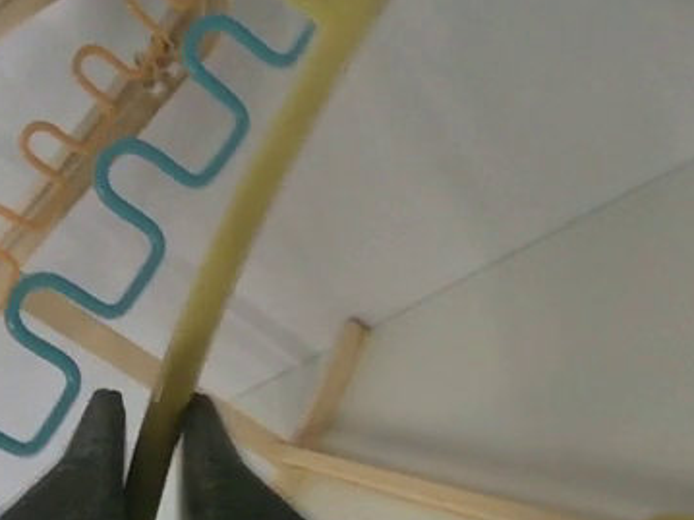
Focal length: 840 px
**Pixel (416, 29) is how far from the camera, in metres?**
0.570 metres

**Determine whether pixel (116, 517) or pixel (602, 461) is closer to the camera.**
Pixel (116, 517)

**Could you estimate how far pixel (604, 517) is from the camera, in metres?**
0.530 metres

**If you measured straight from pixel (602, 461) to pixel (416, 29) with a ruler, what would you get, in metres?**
0.297 metres

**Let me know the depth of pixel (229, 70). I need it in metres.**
0.580 metres

